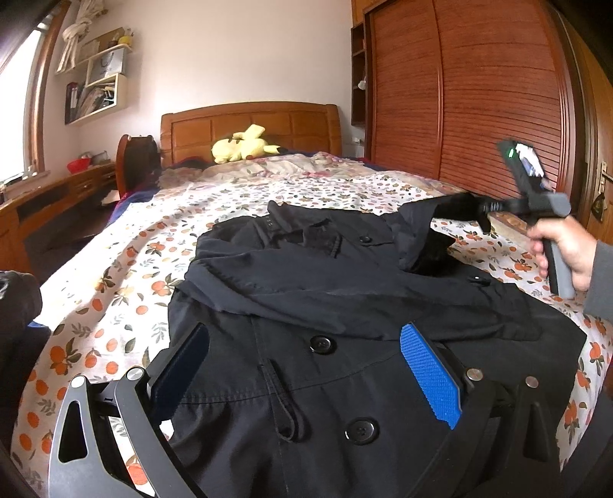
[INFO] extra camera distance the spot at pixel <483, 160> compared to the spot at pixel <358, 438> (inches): 24
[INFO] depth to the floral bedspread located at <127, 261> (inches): 15
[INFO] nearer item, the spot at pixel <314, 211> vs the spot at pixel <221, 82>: spot at pixel <314, 211>
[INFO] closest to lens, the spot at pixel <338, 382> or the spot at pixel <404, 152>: spot at pixel <338, 382>
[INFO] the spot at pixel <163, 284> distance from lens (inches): 13
